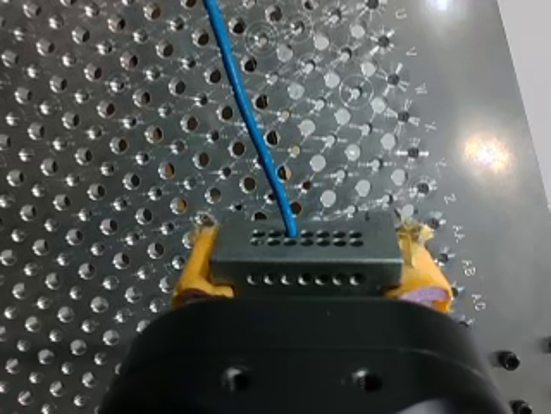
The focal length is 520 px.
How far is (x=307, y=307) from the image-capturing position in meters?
0.087

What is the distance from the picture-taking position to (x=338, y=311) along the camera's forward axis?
0.283ft

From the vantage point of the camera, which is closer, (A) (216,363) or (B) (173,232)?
(A) (216,363)

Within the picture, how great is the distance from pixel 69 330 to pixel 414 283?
0.262m

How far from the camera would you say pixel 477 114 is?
28.8cm

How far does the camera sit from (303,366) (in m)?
0.075

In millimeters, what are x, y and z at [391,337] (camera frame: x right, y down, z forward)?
(18, 20, 80)

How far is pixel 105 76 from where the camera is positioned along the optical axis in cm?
30.2

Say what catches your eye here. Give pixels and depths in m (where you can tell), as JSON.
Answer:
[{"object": "perforated counter", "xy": [71, 130], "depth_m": 0.306}, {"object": "connector", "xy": [303, 247], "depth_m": 0.115}, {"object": "blue cable", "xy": [252, 121]}]

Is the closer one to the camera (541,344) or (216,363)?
(216,363)

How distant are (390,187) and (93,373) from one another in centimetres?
20.8

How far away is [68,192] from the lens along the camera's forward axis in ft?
1.016

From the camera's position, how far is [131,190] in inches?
12.07

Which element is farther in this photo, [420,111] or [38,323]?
[38,323]

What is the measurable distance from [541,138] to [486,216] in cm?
5.7

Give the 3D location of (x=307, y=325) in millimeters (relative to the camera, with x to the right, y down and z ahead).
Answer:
(5, 19, 83)

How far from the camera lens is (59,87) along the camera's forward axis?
0.308m

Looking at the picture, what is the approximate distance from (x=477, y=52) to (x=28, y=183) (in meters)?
0.266
